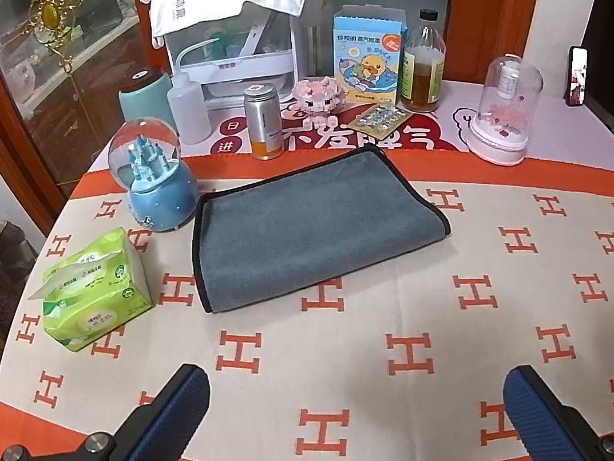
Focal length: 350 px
How far does the green tissue pack near (98, 287) sit from the can near (261, 98)? Answer: Around 13 inches, point to point.
The grey towel near (280, 235) and the bottle near (423, 62): which one is nearer to the camera? Answer: The nearer one is the grey towel.
Camera distance of the can near (261, 98)? Answer: I'd estimate 17 inches.
